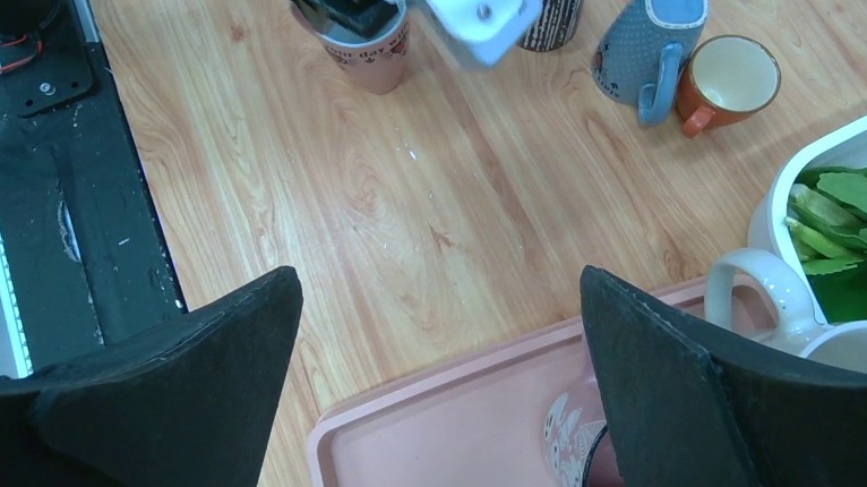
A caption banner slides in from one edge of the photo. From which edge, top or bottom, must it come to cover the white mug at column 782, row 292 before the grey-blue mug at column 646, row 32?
bottom
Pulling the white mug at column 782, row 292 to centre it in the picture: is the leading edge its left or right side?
left
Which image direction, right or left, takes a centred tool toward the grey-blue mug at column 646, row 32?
right
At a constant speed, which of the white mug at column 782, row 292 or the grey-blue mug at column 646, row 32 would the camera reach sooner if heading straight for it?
the white mug
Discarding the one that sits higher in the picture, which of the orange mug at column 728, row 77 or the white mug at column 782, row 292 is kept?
the white mug
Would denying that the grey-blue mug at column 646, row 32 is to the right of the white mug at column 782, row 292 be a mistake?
no
